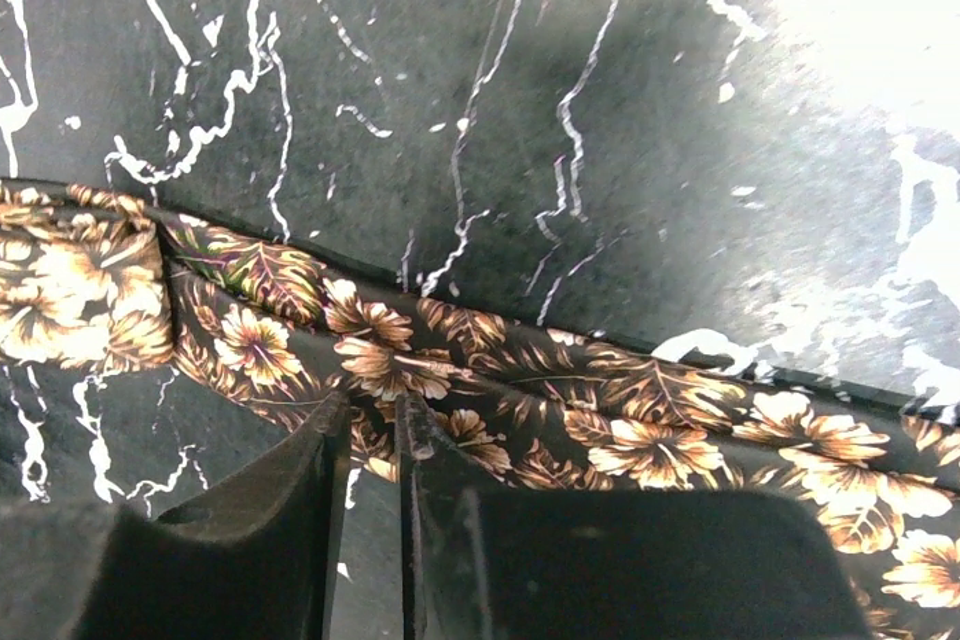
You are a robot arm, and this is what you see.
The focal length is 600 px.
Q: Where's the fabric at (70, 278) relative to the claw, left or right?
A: left
